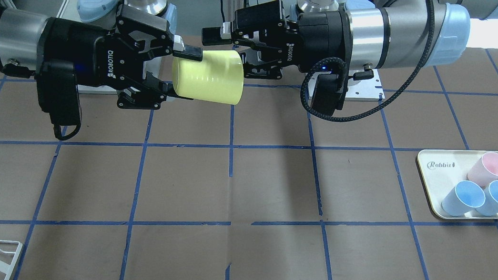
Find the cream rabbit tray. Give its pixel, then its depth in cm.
(441, 170), 95.4 cm
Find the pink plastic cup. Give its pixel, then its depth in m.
(491, 167), 0.920 m
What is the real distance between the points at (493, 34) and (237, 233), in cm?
282.3
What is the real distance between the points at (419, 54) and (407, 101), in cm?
74.2
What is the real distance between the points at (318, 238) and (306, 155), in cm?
25.2
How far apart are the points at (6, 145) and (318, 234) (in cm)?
90.5
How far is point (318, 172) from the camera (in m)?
0.939
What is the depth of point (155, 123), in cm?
99.9
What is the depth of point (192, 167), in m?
0.931
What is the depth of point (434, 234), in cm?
86.4
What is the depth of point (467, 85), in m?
1.145
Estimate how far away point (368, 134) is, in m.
1.020
